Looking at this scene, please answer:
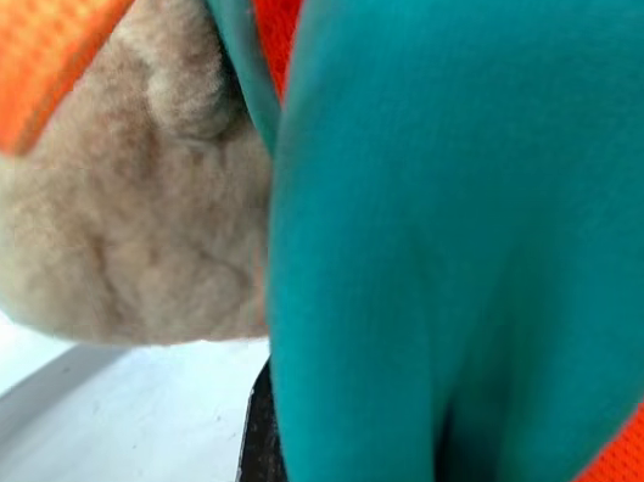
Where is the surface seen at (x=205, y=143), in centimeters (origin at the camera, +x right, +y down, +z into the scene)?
(-1.7, -1.5, 7.1)

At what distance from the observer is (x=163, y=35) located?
71 millimetres

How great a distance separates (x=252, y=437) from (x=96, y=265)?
0.120ft

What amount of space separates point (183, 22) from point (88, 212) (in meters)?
0.033

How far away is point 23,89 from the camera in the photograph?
58 millimetres

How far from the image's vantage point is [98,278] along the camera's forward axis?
78 mm

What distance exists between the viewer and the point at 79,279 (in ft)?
0.248

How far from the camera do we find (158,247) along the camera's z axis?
0.082m

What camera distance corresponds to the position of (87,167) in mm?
75

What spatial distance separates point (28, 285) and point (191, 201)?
0.028 meters

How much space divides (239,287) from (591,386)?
5.8 centimetres

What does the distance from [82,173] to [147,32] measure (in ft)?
0.080

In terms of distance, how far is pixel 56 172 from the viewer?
0.075 meters

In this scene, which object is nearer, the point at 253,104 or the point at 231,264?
the point at 253,104

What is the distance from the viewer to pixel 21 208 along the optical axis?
7.7 centimetres

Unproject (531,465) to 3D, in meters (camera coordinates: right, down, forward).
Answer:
(0.026, 0.028, 0.061)

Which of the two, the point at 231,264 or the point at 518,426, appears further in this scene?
the point at 231,264

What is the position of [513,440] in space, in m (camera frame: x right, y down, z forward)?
(0.024, 0.025, 0.061)

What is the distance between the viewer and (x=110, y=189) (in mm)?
76

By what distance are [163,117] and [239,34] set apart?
0.066 ft
